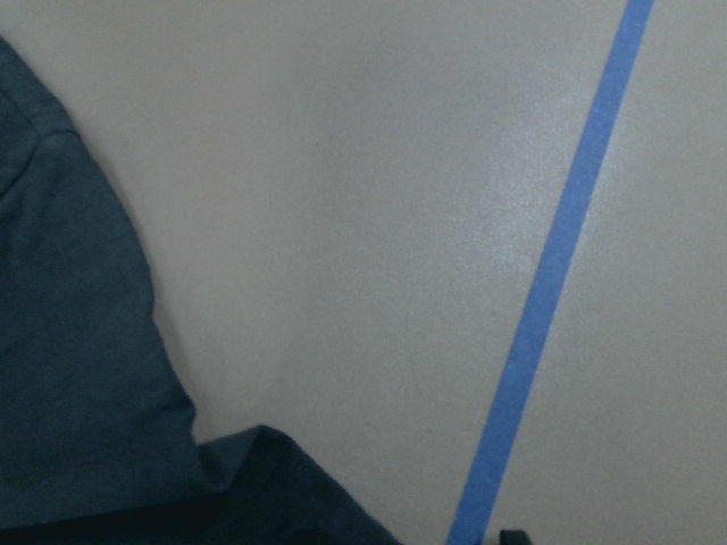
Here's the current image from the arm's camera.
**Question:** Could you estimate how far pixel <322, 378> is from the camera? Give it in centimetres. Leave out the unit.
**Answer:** 16.9

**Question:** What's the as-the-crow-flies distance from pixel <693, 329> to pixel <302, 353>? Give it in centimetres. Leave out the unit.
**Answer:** 13.1

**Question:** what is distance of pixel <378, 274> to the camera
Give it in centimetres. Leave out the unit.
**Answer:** 17.9

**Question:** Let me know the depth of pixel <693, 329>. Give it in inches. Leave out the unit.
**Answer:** 6.9

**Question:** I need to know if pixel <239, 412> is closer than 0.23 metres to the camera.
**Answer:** Yep

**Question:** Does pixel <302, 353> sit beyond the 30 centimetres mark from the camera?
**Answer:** Nope

